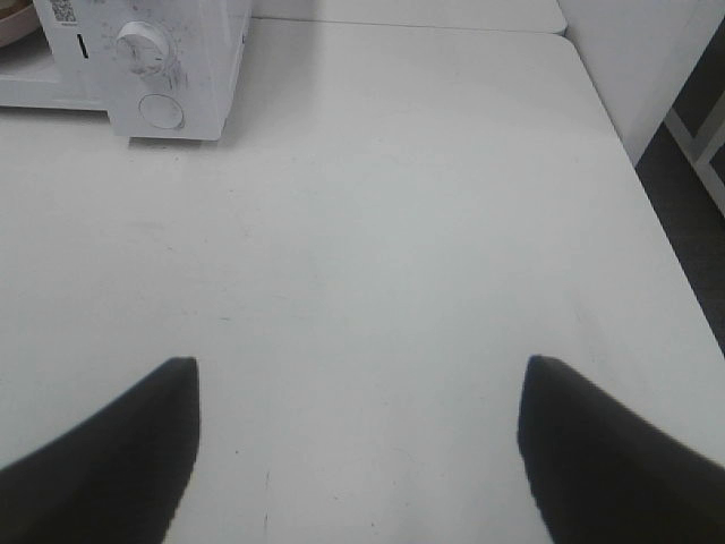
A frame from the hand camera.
(1) How far is the point at (286, 433) from me, looking through this camera?
a) 35.8 cm b) 317.6 cm c) 153.4 cm d) 74.1 cm
Solution: a) 35.8 cm
(2) For the point at (688, 231) and the point at (676, 306), which is farther from the camera?
a) the point at (688, 231) b) the point at (676, 306)
Solution: a) the point at (688, 231)
(3) How far is the point at (326, 135) from where the picture was taken?
a) 54.5 cm b) 11.9 cm c) 19.8 cm d) 32.8 cm
Solution: a) 54.5 cm
(4) What's the z-distance of the point at (496, 265) from the camera?
a) 8.5 cm b) 14.8 cm c) 45.3 cm d) 25.9 cm
Solution: c) 45.3 cm
(5) I need to know which of the point at (301, 235) and the point at (6, 397) is farther from the camera.
a) the point at (6, 397) b) the point at (301, 235)
Solution: b) the point at (301, 235)
(6) Roughly how far is the point at (688, 231) from the point at (301, 235) in the actual scene?
a) 131.1 cm b) 92.4 cm
Solution: a) 131.1 cm
